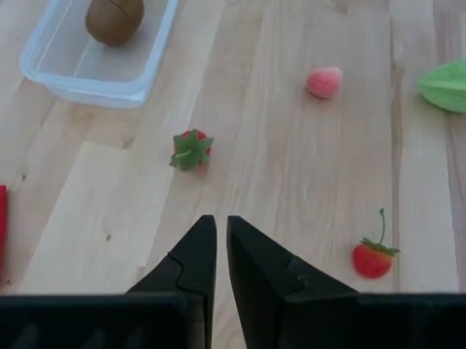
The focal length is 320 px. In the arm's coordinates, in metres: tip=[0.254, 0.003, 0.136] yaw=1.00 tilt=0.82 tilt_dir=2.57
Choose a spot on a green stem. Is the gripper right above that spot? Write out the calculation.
Green stem: pixel (382, 207)
Where the gripper would land: (209, 288)
Error right in the picture: about 0.145 m
Error up in the picture: about 0.062 m
Picture right, in the arm's axes = (cos(yaw), sin(yaw)) = (cos(1.00), sin(1.00)) = (0.540, 0.841)
Picture up, in the arm's axes = (-sin(yaw), cos(yaw)) = (-0.841, 0.540)
Move = error right * picture right + error up * picture up = 0.145 * (0.540, 0.841) + 0.062 * (-0.841, 0.540) = (0.026, 0.155) m
Goal = tip + move = (0.254, 0.003) + (0.026, 0.155) = (0.280, 0.158) m
Length of the move = sqrt(0.026^2 + 0.155^2) = 0.157 m
Lined up (within 0.02 m)? 0.157 >= 0.02, so no
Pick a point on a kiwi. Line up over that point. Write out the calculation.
Kiwi: pixel (113, 19)
Where the gripper would land: (209, 288)
Error right in the picture: about -0.093 m
Error up in the picture: about 0.253 m
Picture right, in the arm's axes = (cos(yaw), sin(yaw)) = (cos(1.00), sin(1.00)) = (0.540, 0.841)
Picture up, in the arm's axes = (-sin(yaw), cos(yaw)) = (-0.841, 0.540)
Move = error right * picture right + error up * picture up = -0.093 * (0.540, 0.841) + 0.253 * (-0.841, 0.540) = (-0.263, 0.058) m
Goal = tip + move = (0.254, 0.003) + (-0.263, 0.058) = (-0.009, 0.061) m
Length of the move = sqrt((-0.263)^2 + 0.058^2) = 0.269 m
Lined up before the move (within 0.02 m)? 0.269 >= 0.02, so no
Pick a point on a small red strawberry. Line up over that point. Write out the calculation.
Small red strawberry: pixel (372, 255)
Where the gripper would land: (209, 288)
Error right in the picture: about 0.118 m
Error up in the picture: about 0.019 m
Picture right, in the arm's axes = (cos(yaw), sin(yaw)) = (cos(1.00), sin(1.00)) = (0.540, 0.841)
Picture up, in the arm's axes = (-sin(yaw), cos(yaw)) = (-0.841, 0.540)
Move = error right * picture right + error up * picture up = 0.118 * (0.540, 0.841) + 0.019 * (-0.841, 0.540) = (0.048, 0.109) m
Goal = tip + move = (0.254, 0.003) + (0.048, 0.109) = (0.302, 0.112) m
Length of the move = sqrt(0.048^2 + 0.109^2) = 0.119 m
Lined up before the move (within 0.02 m)? 0.119 >= 0.02, so no
